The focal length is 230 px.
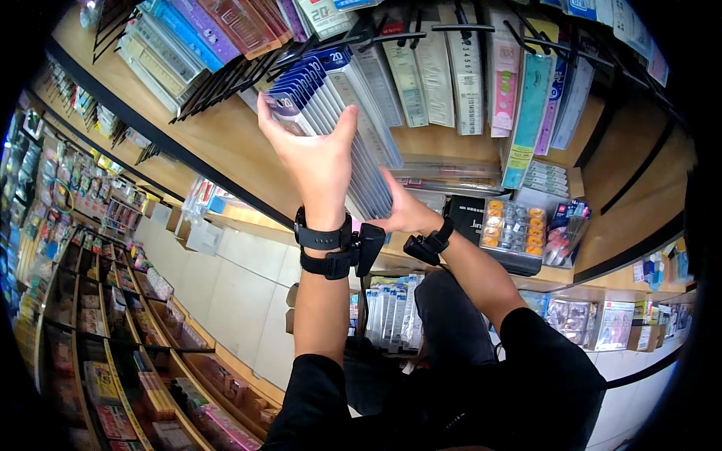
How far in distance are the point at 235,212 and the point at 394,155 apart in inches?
33.85

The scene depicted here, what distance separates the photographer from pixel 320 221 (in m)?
0.230

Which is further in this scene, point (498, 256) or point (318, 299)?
point (498, 256)

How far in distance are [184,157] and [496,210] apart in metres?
0.761

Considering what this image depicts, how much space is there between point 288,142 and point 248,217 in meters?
0.814

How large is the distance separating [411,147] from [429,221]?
0.385 meters

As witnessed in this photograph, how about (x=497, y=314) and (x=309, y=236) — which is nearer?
(x=309, y=236)

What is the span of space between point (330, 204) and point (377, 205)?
13.1 centimetres

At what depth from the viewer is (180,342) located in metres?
1.141

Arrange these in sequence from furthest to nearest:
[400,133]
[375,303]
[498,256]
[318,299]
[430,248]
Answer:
1. [375,303]
2. [400,133]
3. [498,256]
4. [430,248]
5. [318,299]

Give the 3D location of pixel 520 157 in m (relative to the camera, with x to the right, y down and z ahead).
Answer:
(0.306, -0.119, 0.323)

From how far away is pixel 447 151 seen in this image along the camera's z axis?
0.617 m

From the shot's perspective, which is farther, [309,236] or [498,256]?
[498,256]

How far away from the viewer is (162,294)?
5.327ft

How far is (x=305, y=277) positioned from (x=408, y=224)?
16.7 cm

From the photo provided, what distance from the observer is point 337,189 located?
22.3cm

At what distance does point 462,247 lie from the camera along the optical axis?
336mm

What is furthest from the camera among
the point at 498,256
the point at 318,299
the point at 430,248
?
the point at 498,256

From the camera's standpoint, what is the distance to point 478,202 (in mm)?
549

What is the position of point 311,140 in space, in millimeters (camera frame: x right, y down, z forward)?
(-38, -80, 213)

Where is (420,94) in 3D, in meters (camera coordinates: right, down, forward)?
(0.121, -0.223, 0.344)

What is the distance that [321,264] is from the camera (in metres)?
0.253

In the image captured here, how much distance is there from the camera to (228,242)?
5.111ft
